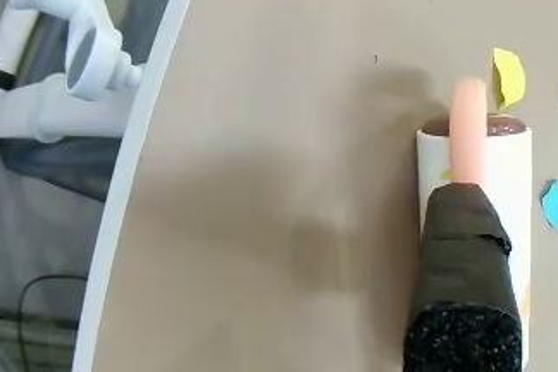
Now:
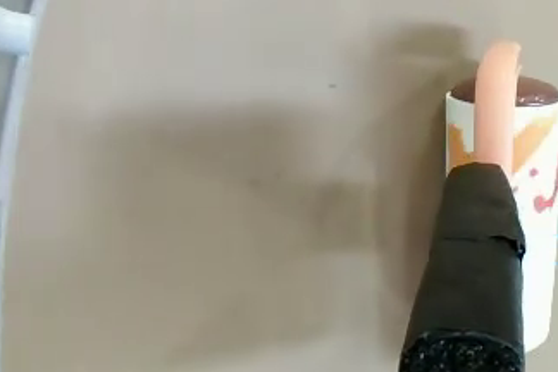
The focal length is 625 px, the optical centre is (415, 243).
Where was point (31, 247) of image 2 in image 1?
[189, 62]
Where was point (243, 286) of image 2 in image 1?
[348, 161]
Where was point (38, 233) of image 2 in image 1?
[197, 51]
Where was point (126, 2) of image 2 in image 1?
out of view
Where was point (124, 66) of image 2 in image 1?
out of view
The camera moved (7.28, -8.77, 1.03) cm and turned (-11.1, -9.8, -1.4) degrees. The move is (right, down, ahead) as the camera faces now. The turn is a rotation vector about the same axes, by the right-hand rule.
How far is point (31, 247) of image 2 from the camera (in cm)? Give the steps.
Same point in image 1: (189, 62)
Lens distortion: too large to triangulate
Estimated depth ≈ 15.4 cm
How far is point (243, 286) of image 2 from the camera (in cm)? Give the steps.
Same point in image 1: (348, 161)
Lens distortion: small
Without the rotation = (348, 161) rotated by (11.1, 9.8, 1.4) degrees = (459, 33)
Shift in y = 33 − 286 = -253 px
Pixels from centre = 33 − 243 = -210 px
Depth = (focal length × move down − pixels from centre × move ahead) ÷ shift = (625 × (-8.77) − (-210) × 1.03) ÷ (-253) = (-5481.25 − (-216.3)) ÷ (-253) = -5264.95 ÷ (-253) = 20.8 cm
